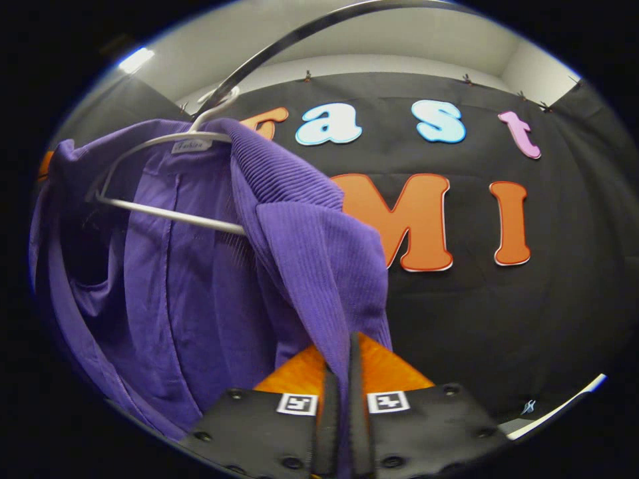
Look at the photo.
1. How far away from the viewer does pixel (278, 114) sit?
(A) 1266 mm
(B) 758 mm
(B) 758 mm
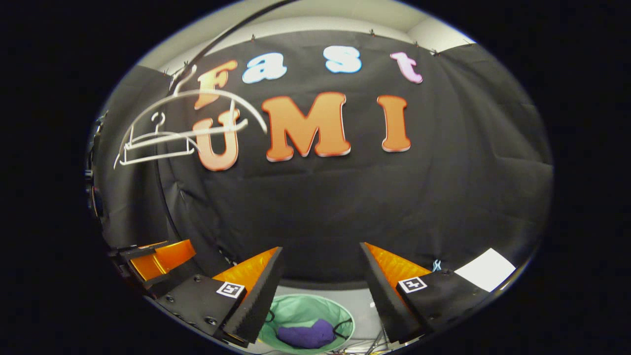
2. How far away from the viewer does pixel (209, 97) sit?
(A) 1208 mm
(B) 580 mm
(B) 580 mm
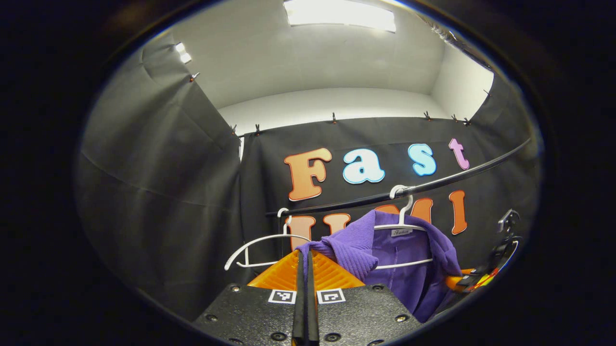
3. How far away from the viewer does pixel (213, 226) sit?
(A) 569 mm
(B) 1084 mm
(A) 569 mm
